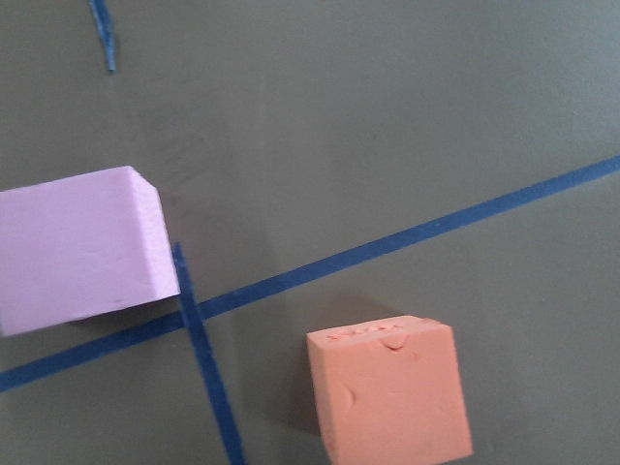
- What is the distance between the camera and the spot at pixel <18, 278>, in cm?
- The spot at pixel <18, 278> sits about 18.3 cm away.
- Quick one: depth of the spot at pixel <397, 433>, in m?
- Maybe 0.195 m.
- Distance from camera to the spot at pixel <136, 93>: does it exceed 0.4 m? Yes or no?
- no
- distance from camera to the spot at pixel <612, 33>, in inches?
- Its depth is about 11.9 in.
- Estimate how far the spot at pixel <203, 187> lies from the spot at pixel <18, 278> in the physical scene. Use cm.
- Estimated: 10.3 cm.
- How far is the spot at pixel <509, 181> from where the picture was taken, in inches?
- It's roughly 11.1 in from the lens.
